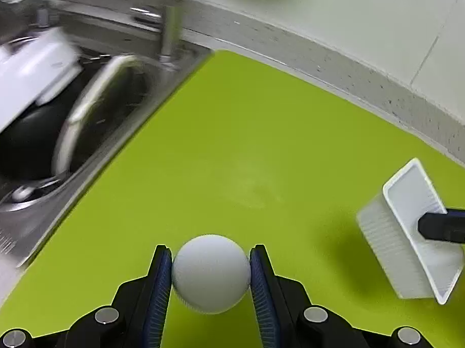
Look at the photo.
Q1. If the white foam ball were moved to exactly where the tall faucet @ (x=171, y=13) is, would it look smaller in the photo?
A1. yes

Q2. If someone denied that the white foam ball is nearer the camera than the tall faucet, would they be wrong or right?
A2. wrong

